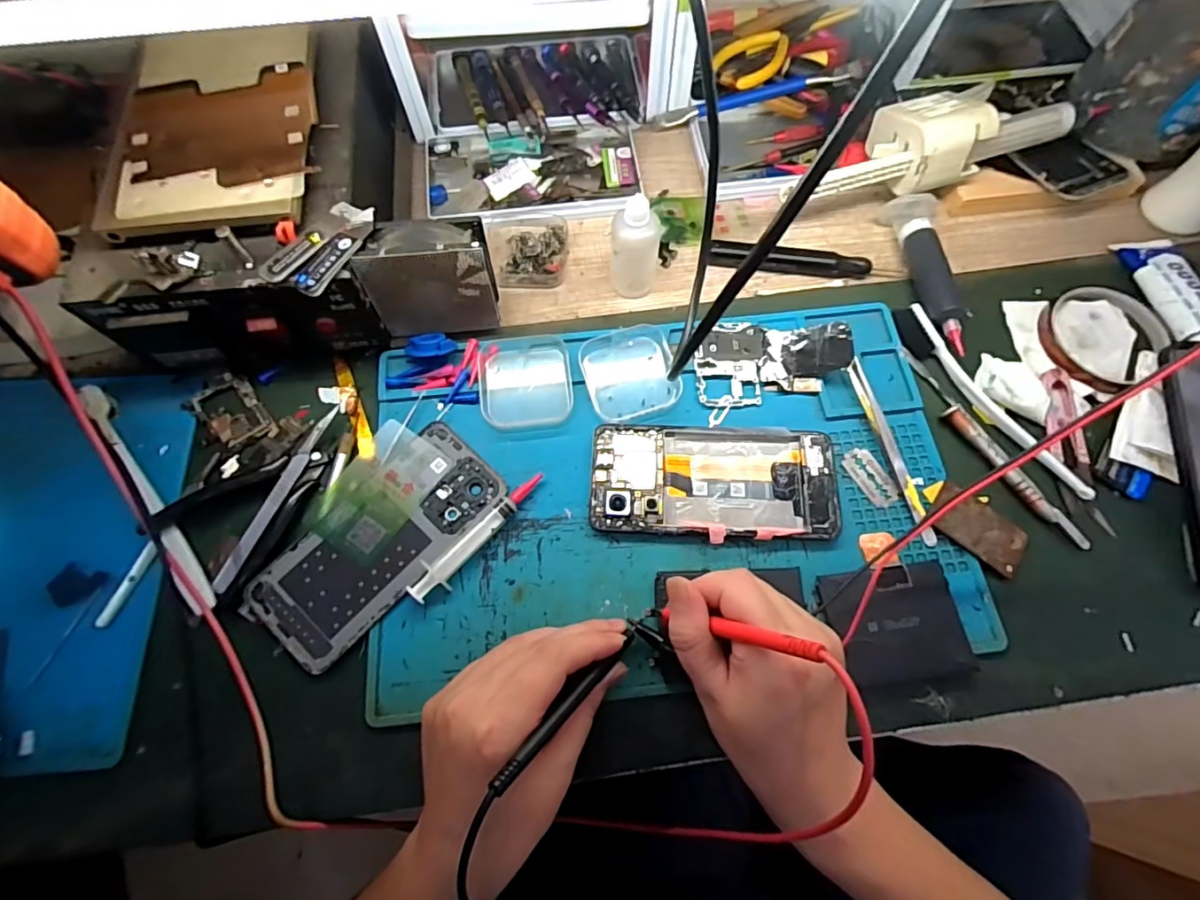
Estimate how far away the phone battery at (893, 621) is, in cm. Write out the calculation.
Edge pixels: (826, 624), (955, 604)
Physical size across the line of sight ~ 7.7 cm
Size in the image = sqrt((955 - 826)**2 + (624 - 604)**2) = 131 px
Focal length ~ 540 px
Depth = focal length * physical size / size in the image = 540 * 7.7 / 131 = 31.7 cm
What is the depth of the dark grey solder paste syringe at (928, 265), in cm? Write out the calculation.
Edge pixels: (917, 193), (958, 356)
Physical size across the line of sight ~ 12.6 cm
Size in the image = sqrt((958 - 917)**2 + (356 - 193)**2) = 168 px
Depth = focal length * physical size / size in the image = 540 * 12.6 / 168 = 40.5 cm
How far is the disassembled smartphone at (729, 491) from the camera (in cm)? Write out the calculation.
Edge pixels: (590, 482), (837, 490)
Physical size across the line of sight ~ 16.1 cm
Size in the image = sqrt((837 - 590)**2 + (490 - 482)**2) = 247 px
Depth = focal length * physical size / size in the image = 540 * 16.1 / 247 = 35.2 cm
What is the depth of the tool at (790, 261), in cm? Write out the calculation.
Edge pixels: (708, 252), (871, 270)
Physical size across the line of sight ~ 12.7 cm
Size in the image = sqrt((871 - 708)**2 + (270 - 252)**2) = 164 px
Depth = focal length * physical size / size in the image = 540 * 12.7 / 164 = 41.8 cm
